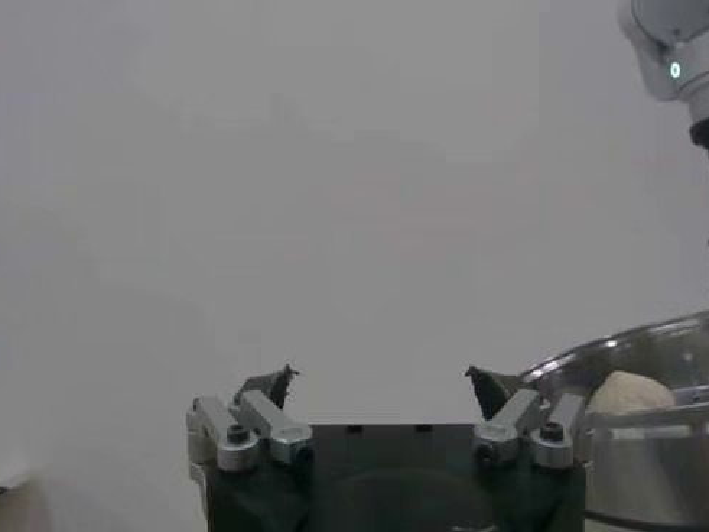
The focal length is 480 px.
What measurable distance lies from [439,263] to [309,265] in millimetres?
198

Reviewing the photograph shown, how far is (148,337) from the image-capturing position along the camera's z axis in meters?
0.703

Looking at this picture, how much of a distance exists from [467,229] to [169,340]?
479 millimetres

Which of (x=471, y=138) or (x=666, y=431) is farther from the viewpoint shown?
(x=471, y=138)

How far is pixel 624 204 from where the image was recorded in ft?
2.425

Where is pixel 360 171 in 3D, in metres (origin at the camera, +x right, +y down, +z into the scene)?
(0.009, -0.144, 0.725)

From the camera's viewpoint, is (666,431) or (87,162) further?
(87,162)

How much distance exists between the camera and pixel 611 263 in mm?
734

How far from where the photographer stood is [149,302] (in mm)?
705

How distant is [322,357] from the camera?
71.3 centimetres

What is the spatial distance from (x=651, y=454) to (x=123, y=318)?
0.673 meters

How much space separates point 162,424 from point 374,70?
0.622m

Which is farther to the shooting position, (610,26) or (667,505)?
(610,26)

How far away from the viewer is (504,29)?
29.22 inches

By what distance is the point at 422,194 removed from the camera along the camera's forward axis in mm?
729

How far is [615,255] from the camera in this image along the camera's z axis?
0.735 metres

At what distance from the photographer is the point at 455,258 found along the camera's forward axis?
2.387ft

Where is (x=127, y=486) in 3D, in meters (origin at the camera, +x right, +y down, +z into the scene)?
(-0.334, 0.324, 0.694)

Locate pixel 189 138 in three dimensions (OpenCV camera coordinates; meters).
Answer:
(-0.248, -0.192, 0.714)

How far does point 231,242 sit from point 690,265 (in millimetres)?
713

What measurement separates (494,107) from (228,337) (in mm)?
538
